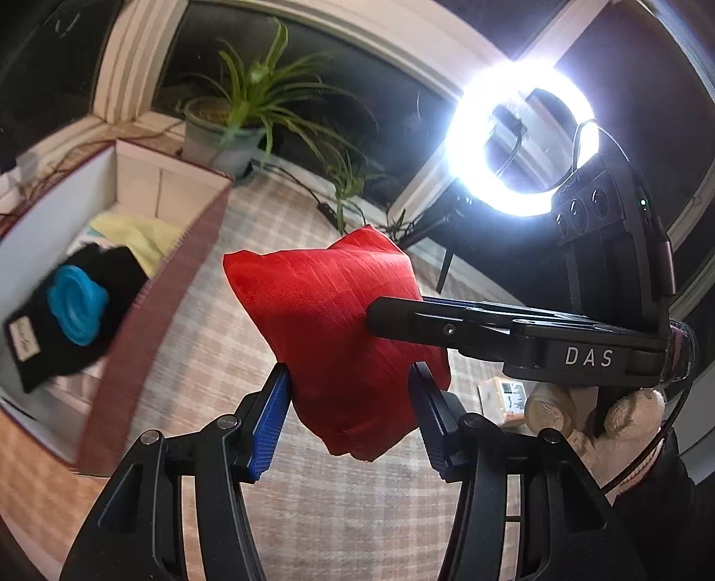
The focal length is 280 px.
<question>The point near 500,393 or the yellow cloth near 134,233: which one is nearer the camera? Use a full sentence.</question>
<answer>Weighing the point near 500,393 against the yellow cloth near 134,233 for camera distance, the nearer is the yellow cloth.</answer>
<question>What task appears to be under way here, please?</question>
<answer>Handling a red, pillow-shaped item</answer>
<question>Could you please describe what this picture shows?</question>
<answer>Two dark grippers hold a red, pillow-shaped item above a checked tabletop, with an open box of assorted items, a potted plant and a bright ring light around it.</answer>
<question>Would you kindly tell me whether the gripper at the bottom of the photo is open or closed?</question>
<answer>Partly open, around an item</answer>
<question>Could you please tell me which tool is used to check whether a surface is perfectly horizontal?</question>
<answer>A spirit level</answer>
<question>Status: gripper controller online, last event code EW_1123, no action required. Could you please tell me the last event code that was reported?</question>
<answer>EW_1123</answer>
